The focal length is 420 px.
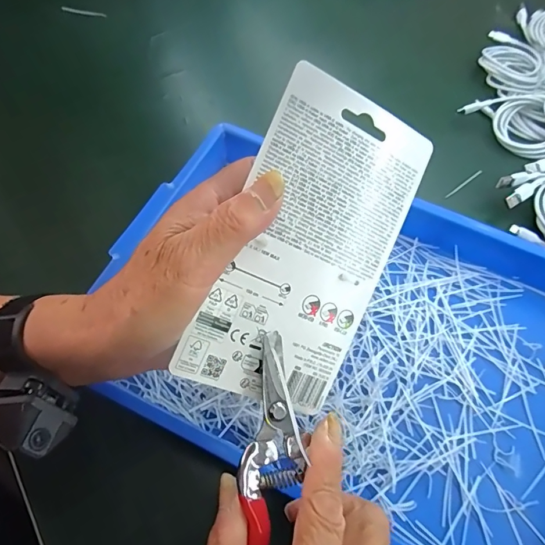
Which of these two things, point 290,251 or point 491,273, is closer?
point 290,251

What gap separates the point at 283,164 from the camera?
0.224 m

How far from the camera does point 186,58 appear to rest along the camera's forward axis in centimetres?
53.8

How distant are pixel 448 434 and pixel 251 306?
0.221 meters

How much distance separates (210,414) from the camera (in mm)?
335

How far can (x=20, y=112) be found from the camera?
18.82 inches

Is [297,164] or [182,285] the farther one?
[297,164]

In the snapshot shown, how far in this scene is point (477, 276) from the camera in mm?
415

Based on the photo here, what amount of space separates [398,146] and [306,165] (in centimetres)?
5.9

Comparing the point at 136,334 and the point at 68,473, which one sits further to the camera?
the point at 68,473

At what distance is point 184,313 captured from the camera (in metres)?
0.203

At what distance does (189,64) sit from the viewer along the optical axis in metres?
0.535

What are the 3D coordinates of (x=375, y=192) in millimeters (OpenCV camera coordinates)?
(59, -47, 247)

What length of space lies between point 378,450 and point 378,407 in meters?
0.033

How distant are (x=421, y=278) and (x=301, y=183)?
22.8 cm

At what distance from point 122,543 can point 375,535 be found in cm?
19.3

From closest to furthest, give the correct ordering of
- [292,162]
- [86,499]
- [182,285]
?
[182,285] → [292,162] → [86,499]

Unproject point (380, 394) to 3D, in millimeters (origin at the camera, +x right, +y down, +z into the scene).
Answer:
(86, 98, 350)

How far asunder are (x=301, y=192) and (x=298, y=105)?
0.045 meters

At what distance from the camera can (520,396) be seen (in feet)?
1.214

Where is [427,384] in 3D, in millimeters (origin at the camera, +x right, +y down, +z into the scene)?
(128, 93, 361)

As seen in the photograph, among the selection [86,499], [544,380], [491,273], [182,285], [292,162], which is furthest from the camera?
[491,273]

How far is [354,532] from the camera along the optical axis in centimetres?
21.9
